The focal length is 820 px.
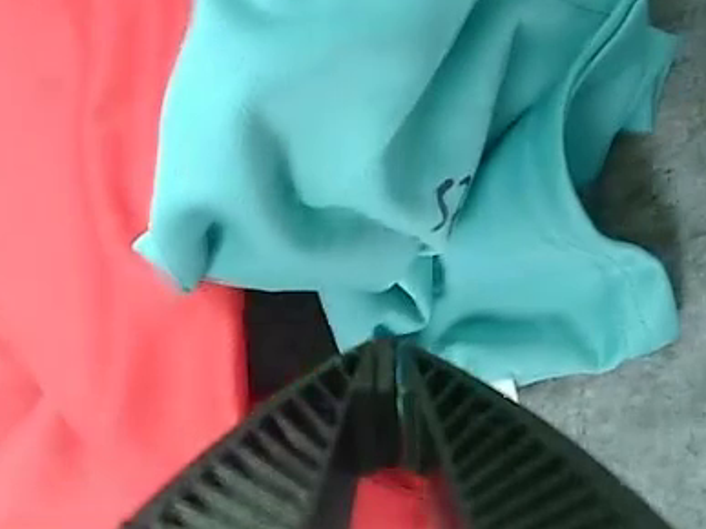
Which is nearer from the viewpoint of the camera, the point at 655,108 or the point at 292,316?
the point at 655,108

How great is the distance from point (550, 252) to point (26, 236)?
0.147 metres

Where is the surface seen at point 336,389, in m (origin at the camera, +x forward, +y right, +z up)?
(0.125, -0.002, -0.019)

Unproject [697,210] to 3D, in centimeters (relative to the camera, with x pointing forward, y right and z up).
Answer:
(24.2, 10.5, 1.6)

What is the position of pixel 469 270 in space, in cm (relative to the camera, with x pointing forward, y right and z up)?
(24.9, 3.6, -0.2)

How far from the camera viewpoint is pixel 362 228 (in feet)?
0.625

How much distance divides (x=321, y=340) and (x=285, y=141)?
12.9 cm

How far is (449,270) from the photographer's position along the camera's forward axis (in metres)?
0.252

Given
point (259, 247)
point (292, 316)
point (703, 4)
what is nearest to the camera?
point (259, 247)

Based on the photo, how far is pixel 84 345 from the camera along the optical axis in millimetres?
238

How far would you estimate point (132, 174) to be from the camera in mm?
229

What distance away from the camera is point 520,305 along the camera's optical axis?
9.91 inches

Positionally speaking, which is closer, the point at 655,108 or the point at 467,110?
the point at 467,110

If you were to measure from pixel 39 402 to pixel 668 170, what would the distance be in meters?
0.212

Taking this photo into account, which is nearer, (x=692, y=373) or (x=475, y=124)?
(x=475, y=124)

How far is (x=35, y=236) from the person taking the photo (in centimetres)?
24.3

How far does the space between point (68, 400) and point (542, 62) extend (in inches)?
6.36

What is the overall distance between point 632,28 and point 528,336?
98 millimetres

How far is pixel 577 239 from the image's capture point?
0.209 metres

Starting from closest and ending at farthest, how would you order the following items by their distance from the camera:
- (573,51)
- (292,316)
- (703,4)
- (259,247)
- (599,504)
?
(599,504)
(259,247)
(573,51)
(703,4)
(292,316)

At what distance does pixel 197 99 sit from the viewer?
158 millimetres

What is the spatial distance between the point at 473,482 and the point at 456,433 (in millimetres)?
11

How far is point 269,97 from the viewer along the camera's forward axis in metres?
0.157
